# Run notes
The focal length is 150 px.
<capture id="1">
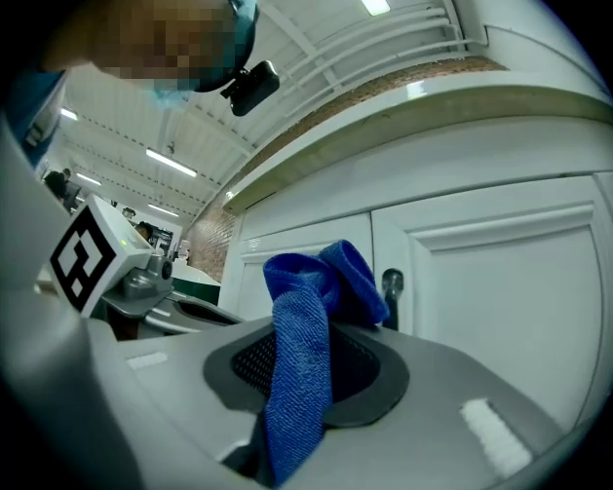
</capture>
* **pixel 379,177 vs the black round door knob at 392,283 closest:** The black round door knob at 392,283
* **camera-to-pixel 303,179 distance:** 0.240 metres
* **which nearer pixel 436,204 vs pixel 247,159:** Pixel 436,204
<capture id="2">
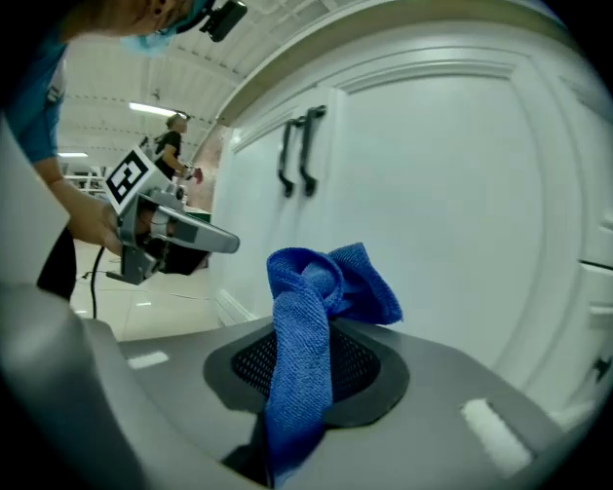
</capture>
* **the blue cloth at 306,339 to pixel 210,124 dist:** 4.718 metres
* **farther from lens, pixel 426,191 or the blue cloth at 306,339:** Pixel 426,191
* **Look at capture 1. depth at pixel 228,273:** 0.319 metres
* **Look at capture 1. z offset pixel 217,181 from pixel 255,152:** 1.204 metres
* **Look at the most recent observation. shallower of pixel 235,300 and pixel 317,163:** Pixel 317,163
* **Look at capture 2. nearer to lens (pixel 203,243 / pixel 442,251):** Pixel 442,251
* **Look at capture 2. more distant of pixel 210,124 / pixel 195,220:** Pixel 210,124
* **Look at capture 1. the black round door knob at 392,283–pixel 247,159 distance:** 2.967 metres
